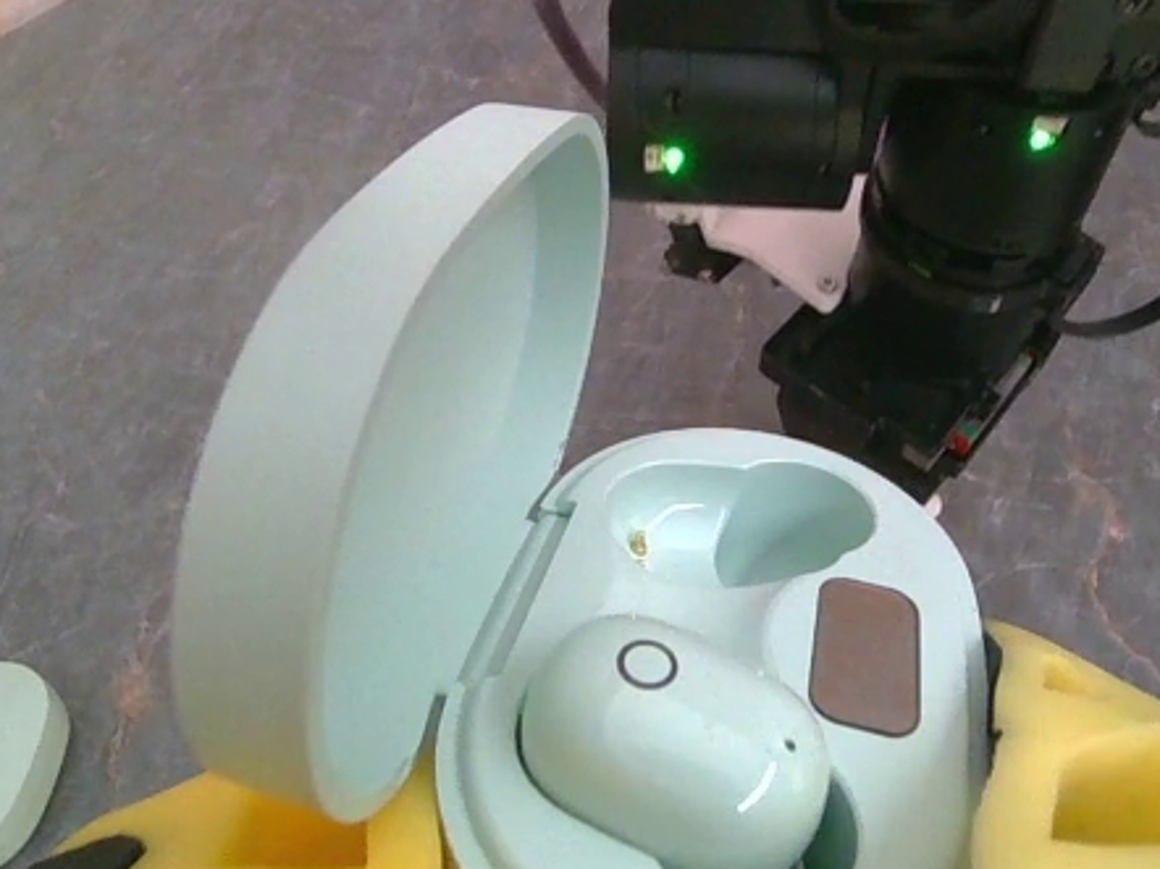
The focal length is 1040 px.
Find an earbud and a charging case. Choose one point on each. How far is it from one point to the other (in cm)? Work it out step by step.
Earbud: at (681, 752), depth ≈ 6.4 cm
Charging case: at (387, 550), depth ≈ 7.6 cm
Difference across the image ≈ 2.4 cm
Depth difference = 7.6 - 6.4 = 1.2 cm
Distance = sqrt(difference across the image^2 + depth difference^2) = sqrt(2.4^2 + 1.2^2) = 2.7 cm
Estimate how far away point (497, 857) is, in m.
0.063
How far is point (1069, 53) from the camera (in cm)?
20.0
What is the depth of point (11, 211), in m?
0.482
